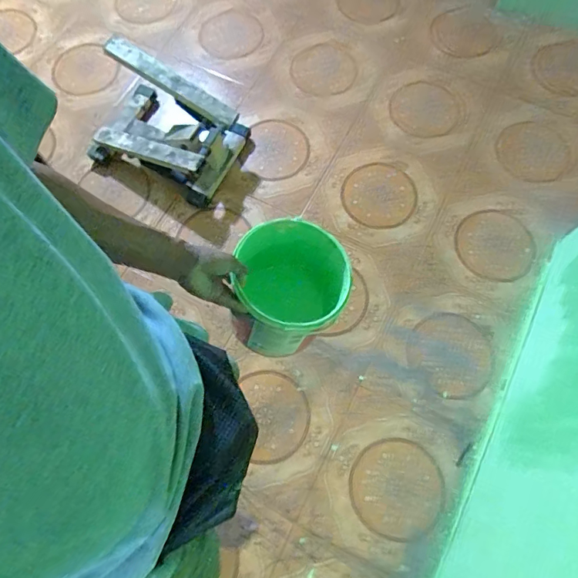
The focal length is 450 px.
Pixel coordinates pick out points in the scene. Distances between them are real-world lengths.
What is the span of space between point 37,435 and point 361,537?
3.567 feet

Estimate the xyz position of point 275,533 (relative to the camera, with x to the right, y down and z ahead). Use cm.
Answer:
(-3.5, 63.0, 115.3)

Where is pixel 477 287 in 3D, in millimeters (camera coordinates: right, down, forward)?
(591, -6, 1405)

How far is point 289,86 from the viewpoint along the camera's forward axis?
1664mm

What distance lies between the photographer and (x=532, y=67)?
1.59 metres

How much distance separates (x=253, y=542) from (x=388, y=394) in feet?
1.74

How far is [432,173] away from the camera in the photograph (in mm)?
1513

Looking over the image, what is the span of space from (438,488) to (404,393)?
257 mm

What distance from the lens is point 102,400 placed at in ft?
1.01

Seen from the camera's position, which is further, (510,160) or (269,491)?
(510,160)

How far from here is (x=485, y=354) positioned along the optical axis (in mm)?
1311

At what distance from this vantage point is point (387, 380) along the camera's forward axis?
1.28 meters

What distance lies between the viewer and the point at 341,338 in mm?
1335

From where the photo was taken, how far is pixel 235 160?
160.0 centimetres

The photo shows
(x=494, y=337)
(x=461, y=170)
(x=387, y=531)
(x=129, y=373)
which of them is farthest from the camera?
(x=461, y=170)

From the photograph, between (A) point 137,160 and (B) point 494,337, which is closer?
(B) point 494,337

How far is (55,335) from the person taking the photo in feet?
0.93

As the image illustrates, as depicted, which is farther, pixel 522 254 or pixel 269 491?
pixel 522 254

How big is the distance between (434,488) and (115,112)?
156.9 centimetres

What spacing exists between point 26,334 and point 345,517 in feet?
3.62

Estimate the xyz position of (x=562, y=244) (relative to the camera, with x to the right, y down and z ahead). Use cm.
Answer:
(81.0, -13.1, 132.5)

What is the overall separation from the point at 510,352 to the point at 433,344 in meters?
0.22

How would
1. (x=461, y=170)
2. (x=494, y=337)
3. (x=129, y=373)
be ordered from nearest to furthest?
1. (x=129, y=373)
2. (x=494, y=337)
3. (x=461, y=170)
